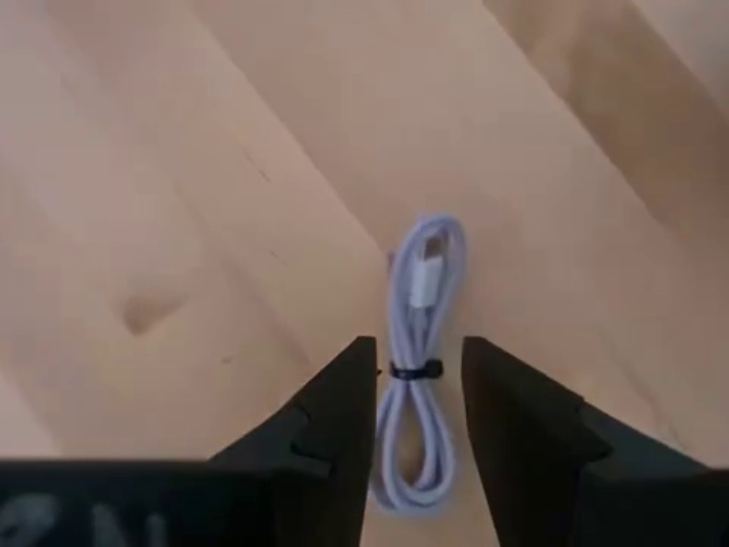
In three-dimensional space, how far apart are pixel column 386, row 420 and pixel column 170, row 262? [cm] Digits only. 10.4
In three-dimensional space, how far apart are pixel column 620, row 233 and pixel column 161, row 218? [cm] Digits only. 18.3
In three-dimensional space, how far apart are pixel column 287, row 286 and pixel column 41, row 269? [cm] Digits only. 9.6
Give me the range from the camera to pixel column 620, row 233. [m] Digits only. 0.197
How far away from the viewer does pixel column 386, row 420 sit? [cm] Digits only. 18.5
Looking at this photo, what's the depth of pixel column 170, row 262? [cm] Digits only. 19.5
